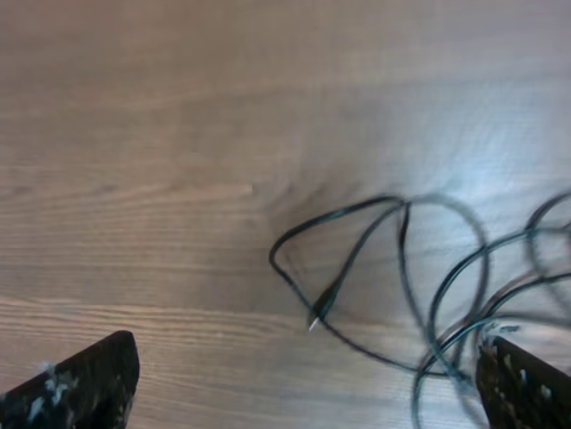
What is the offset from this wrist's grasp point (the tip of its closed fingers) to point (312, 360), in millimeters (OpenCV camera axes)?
(20, 101, 260)

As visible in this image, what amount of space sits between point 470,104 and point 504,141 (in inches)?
1.67

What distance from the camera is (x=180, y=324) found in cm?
38.9

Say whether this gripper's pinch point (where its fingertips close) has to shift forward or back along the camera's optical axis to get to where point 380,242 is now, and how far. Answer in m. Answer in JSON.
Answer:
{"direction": "forward", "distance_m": 0.244}

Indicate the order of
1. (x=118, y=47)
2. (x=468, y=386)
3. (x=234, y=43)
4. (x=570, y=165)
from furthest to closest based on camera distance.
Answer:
(x=118, y=47) > (x=234, y=43) > (x=468, y=386) > (x=570, y=165)

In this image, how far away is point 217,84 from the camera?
376 millimetres

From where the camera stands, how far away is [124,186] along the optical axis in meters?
0.403

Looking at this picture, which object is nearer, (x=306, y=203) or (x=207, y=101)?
(x=306, y=203)

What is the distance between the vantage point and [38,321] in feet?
1.414

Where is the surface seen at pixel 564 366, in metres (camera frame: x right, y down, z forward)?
(0.231, 0.126, 0.302)

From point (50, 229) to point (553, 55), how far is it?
1.667 ft

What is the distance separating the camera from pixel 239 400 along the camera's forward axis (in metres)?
0.374

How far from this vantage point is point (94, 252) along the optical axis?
41.2 cm

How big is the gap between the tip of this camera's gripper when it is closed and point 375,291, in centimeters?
25.9

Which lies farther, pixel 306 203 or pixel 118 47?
pixel 118 47

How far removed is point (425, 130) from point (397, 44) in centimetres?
8.0

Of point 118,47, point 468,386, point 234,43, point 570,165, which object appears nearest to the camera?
point 570,165

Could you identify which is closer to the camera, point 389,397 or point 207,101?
point 389,397

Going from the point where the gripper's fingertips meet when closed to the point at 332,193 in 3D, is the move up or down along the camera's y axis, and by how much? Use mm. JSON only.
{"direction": "up", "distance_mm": 53}

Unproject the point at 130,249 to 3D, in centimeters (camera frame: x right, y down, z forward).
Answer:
(-15.6, 3.6, 40.2)

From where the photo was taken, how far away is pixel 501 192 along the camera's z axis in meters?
0.313

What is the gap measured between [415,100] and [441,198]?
8.8cm

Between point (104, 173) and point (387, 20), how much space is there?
1.027 feet

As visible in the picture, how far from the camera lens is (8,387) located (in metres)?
0.442

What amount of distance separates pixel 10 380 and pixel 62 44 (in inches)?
14.50

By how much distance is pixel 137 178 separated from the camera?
1.309 ft

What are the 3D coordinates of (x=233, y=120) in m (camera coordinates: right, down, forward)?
(-0.049, -0.089, 0.372)
